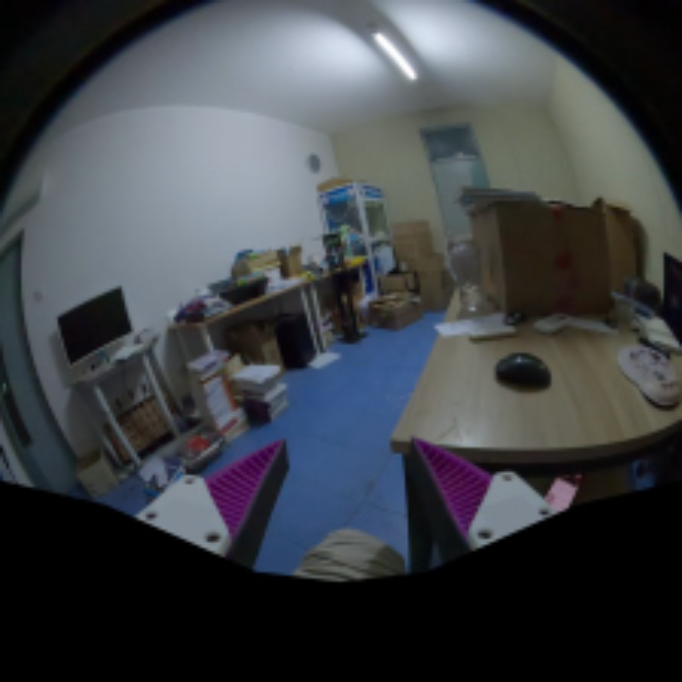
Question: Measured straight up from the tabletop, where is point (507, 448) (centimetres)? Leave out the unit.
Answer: 0.0

